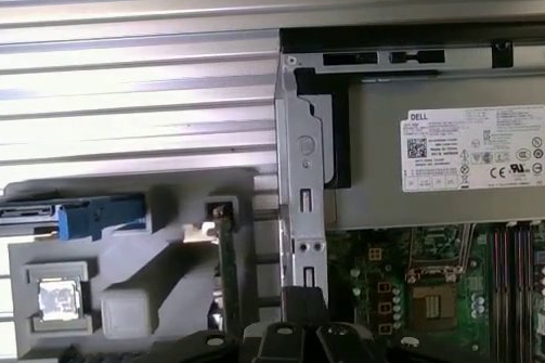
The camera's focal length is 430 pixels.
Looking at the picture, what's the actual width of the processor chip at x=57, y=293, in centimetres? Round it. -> 4 centimetres.
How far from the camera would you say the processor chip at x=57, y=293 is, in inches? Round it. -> 14 inches.
